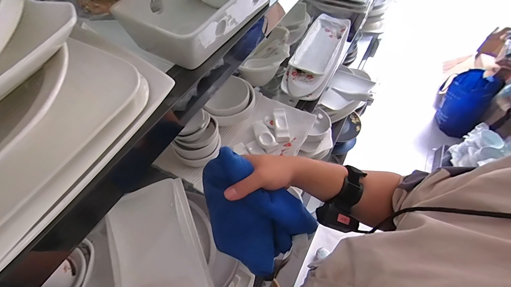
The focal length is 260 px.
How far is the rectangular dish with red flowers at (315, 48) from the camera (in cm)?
86.8
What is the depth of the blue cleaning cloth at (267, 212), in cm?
41.0
